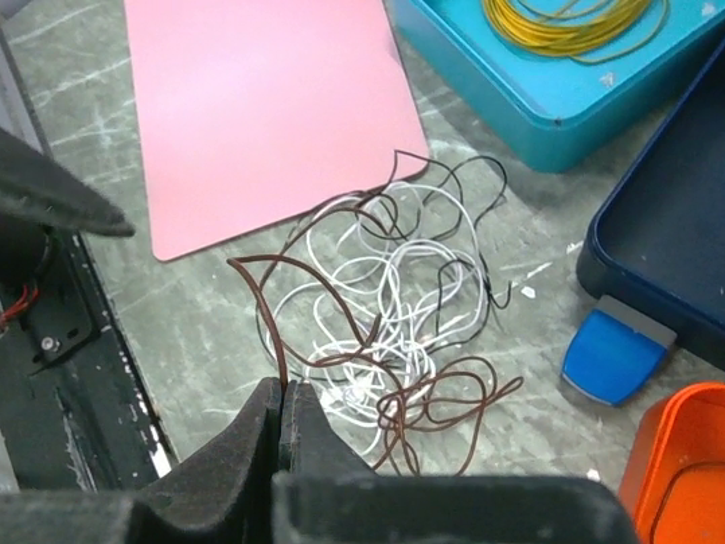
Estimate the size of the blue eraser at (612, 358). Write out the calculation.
True size ~ 5.4 cm
Edges: (589, 397), (641, 312)
Size in the image = sqrt((641 - 589)**2 + (397 - 312)**2) = 100 px
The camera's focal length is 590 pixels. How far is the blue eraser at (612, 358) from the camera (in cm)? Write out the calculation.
Depth = focal length * true size / size in the image = 590 * 5.4 / 100 = 31.9 cm
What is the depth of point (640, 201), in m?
0.347
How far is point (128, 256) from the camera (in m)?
0.459
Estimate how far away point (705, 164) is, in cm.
34.3
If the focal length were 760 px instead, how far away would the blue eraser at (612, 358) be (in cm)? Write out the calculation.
Depth = focal length * true size / size in the image = 760 * 5.4 / 100 = 41.0 cm
